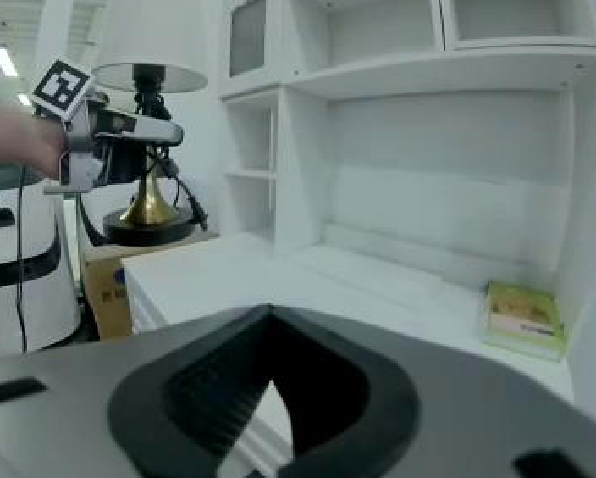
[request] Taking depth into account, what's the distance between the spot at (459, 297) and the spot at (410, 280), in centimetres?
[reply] That's roughly 12.6 centimetres.
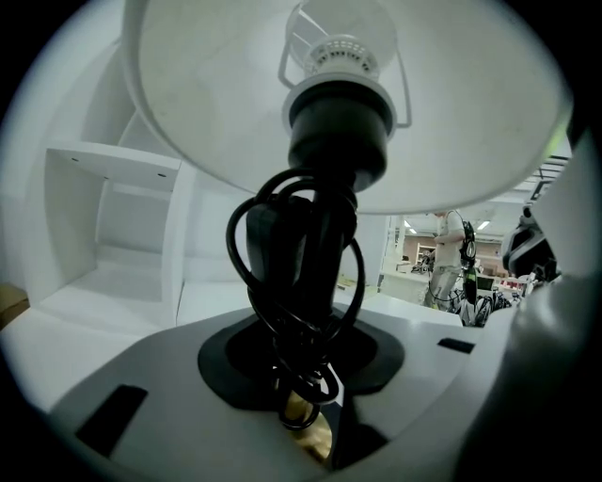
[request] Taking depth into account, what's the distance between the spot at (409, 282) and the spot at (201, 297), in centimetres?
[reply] That's roughly 134.3 centimetres.
